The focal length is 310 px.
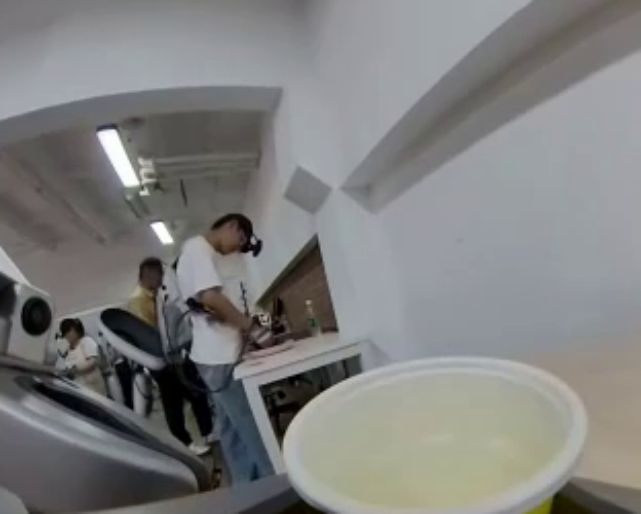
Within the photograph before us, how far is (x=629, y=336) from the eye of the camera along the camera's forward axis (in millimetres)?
336

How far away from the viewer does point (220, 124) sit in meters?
3.425

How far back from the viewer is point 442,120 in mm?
1014

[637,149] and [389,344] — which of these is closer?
[637,149]

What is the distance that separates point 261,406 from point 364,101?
1250 millimetres

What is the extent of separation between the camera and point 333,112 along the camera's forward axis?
154.6 centimetres

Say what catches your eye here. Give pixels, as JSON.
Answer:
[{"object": "yellow cup", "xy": [436, 492]}]

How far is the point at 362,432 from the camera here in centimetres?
9.6

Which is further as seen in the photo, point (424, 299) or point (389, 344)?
point (389, 344)

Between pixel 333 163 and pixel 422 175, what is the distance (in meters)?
0.567

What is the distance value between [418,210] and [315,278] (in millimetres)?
1734

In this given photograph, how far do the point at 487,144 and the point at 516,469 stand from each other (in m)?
0.979

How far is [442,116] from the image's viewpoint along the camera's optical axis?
997mm

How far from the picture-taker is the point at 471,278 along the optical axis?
97.1 centimetres

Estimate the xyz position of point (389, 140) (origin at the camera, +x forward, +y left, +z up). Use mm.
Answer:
(1159, -238, 446)

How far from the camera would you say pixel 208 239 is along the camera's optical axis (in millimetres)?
1629

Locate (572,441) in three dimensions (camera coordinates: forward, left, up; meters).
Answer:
(0.049, -0.058, -0.044)

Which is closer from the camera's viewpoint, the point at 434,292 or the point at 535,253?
the point at 535,253
